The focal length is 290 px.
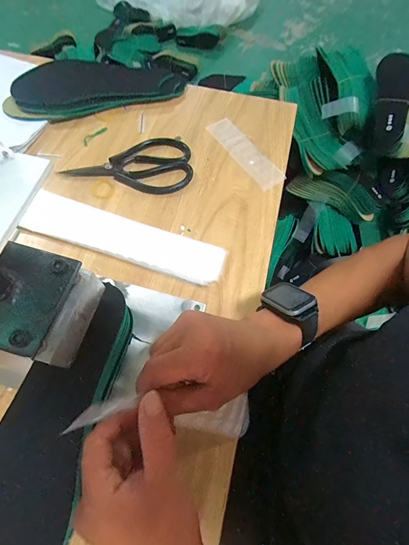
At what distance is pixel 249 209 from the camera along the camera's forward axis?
41.4 centimetres

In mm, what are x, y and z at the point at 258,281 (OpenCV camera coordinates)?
(70, 12, 373)

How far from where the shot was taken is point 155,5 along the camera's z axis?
1497 mm

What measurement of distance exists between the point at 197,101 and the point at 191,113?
0.092ft

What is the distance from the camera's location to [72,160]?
1.439 ft

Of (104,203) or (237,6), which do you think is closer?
(104,203)

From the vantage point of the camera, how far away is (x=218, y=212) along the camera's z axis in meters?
0.411

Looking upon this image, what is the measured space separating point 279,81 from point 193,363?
86.0 cm

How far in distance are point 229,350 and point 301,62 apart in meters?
0.901

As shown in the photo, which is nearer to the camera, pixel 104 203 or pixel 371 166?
pixel 104 203

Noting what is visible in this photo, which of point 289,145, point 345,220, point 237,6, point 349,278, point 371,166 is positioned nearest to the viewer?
point 349,278

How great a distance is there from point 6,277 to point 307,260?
889 mm

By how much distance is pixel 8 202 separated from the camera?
160mm

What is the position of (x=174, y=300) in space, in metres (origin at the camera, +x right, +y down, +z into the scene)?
(-0.036, 0.035, 0.356)

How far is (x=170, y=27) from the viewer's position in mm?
1537

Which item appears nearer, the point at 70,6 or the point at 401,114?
the point at 401,114

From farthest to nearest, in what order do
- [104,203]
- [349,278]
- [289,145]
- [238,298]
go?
[289,145], [104,203], [238,298], [349,278]

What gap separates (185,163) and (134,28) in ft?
5.366

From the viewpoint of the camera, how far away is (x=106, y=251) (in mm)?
373

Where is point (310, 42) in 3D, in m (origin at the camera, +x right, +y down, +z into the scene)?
(0.541, -1.179, 1.494)

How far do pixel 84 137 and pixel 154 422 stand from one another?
0.437 m

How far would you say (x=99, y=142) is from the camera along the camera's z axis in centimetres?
45.7

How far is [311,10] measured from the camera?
1.458 metres
